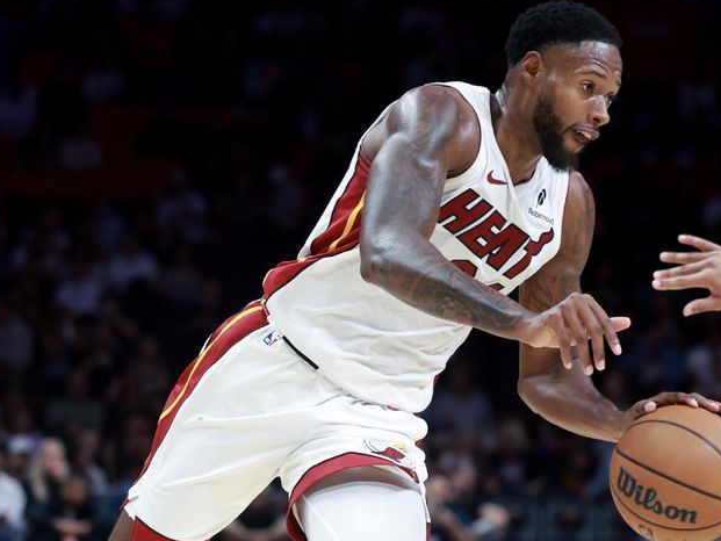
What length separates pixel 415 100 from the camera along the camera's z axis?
407 cm

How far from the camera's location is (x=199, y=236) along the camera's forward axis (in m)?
14.2

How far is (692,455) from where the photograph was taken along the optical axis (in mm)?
4081

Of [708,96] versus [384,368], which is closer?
[384,368]

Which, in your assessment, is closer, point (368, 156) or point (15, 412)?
point (368, 156)

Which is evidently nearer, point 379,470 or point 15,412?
point 379,470

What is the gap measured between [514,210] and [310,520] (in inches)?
46.5

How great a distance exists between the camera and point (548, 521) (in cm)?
1153

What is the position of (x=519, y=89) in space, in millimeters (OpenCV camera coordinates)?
(518, -588, 4347)

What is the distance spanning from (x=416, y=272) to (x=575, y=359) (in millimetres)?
1296

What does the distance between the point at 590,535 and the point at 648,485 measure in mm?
7607

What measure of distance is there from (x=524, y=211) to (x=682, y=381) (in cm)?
902

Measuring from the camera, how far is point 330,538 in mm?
3789

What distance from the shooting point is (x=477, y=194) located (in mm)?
4176

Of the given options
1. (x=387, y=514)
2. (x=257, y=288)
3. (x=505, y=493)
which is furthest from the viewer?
(x=257, y=288)

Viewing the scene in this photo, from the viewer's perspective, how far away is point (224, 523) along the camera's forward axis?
14.0 feet

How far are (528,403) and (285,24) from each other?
41.4 feet

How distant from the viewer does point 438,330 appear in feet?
13.8

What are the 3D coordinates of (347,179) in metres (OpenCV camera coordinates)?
(-0.04, -0.30, 4.35)

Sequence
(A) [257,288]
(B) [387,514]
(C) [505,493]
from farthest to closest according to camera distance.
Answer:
(A) [257,288], (C) [505,493], (B) [387,514]

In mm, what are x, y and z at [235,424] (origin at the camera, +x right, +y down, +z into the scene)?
(-386, 474, 4121)

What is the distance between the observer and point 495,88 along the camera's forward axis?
15.7 meters

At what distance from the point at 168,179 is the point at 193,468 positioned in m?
11.2
